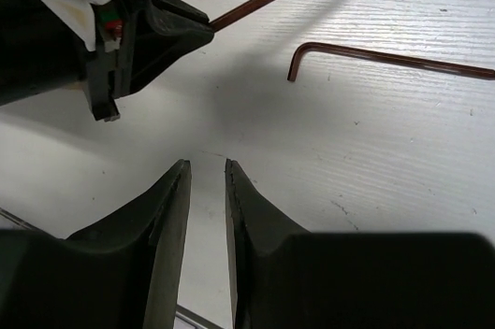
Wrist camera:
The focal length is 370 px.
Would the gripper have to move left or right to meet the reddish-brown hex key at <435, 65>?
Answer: right
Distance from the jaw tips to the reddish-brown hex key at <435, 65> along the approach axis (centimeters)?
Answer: 11.3 centimeters
